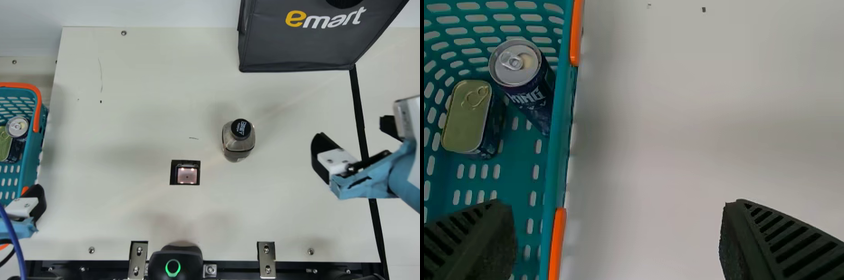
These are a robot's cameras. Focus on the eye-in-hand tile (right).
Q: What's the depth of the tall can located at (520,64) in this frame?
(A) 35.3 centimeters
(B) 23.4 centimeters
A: A
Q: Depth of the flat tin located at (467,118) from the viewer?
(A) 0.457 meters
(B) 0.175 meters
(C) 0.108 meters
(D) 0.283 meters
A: A
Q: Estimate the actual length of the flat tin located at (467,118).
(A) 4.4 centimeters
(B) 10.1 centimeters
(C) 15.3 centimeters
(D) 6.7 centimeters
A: B
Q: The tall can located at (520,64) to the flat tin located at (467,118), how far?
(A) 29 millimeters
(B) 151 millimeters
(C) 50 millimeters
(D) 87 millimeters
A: B
